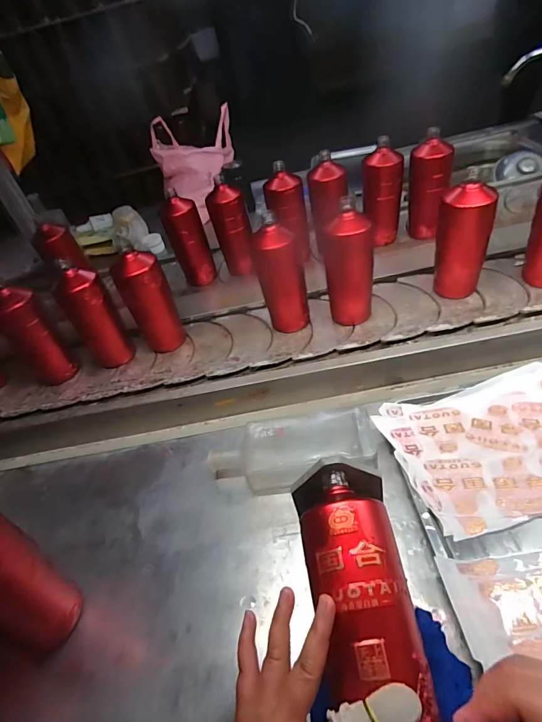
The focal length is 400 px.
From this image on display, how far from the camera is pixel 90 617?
0.461 meters

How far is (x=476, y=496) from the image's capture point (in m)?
0.474

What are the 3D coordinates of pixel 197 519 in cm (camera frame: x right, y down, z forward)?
(-9.8, 21.0, 52.8)

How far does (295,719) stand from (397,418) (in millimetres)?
375

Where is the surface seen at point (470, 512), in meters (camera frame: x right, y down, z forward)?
(0.231, 0.176, 0.461)

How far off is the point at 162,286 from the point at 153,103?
65.81 inches

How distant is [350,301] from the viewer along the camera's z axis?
2.309 feet

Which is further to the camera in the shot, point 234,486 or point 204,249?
point 204,249

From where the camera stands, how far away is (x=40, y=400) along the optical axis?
0.749 meters

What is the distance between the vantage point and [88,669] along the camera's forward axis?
420 mm

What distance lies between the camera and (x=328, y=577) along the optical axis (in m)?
0.325

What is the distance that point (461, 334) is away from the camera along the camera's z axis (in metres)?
0.662

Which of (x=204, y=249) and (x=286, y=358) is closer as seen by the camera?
(x=286, y=358)

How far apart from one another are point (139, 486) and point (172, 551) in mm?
125

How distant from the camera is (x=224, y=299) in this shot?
0.996 m

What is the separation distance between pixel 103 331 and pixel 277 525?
0.492m

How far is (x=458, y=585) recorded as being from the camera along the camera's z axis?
393mm

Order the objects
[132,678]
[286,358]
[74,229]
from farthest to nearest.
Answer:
[74,229] → [286,358] → [132,678]

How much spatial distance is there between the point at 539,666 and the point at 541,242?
2.153 ft

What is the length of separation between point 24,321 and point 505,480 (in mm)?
788

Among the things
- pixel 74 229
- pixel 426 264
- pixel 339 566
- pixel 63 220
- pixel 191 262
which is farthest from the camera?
pixel 74 229

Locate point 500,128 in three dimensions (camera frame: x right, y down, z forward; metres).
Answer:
(0.793, -0.802, 1.372)

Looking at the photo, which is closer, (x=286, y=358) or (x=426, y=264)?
(x=286, y=358)
